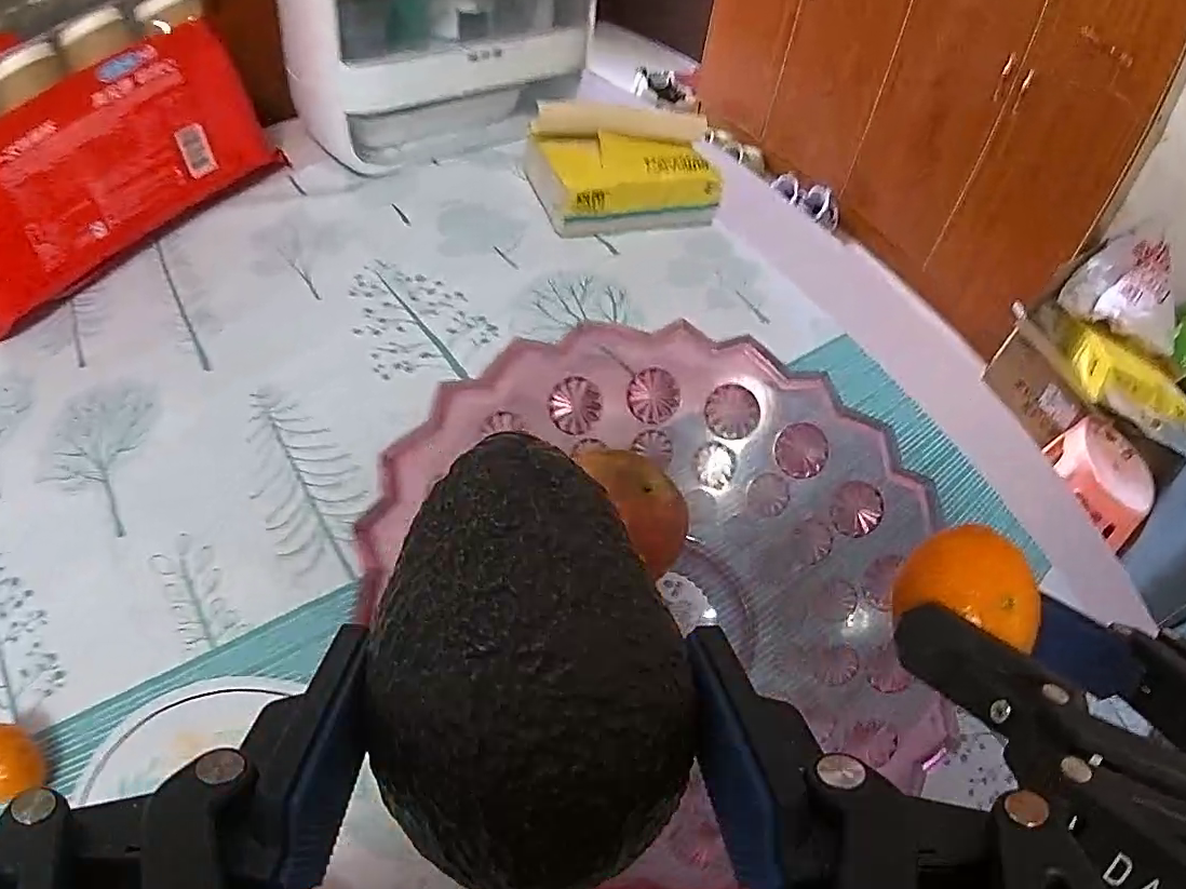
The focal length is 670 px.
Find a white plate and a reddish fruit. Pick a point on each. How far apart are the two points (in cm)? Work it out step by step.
White plate: at (137, 736), depth ≈ 26.9 cm
Reddish fruit: at (645, 498), depth ≈ 29.0 cm
Offset across the image ≈ 27.0 cm
Depth offset = 29.0 - 26.9 = 2.1 cm
Total distance = √(offset across the image² + depth offset²) = √(27.0² + 2.1²) = 27.1 cm
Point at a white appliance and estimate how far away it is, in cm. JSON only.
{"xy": [450, 12], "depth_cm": 43.5}
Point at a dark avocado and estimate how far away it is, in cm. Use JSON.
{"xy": [526, 671], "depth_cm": 8.6}
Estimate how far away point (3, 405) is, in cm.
37.4
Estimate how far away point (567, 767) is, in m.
0.081
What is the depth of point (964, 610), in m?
0.135
